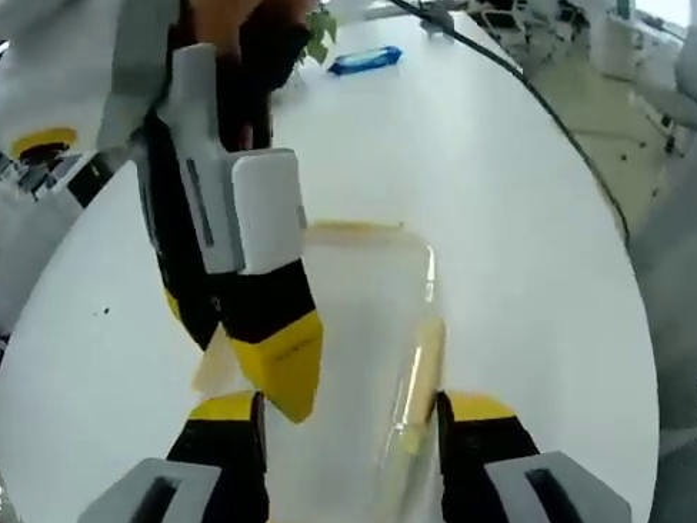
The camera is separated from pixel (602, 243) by 0.196 m.
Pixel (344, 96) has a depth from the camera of 0.518 m.
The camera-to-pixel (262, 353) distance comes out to 0.088 m.
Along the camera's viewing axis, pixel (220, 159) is 0.067 m out.
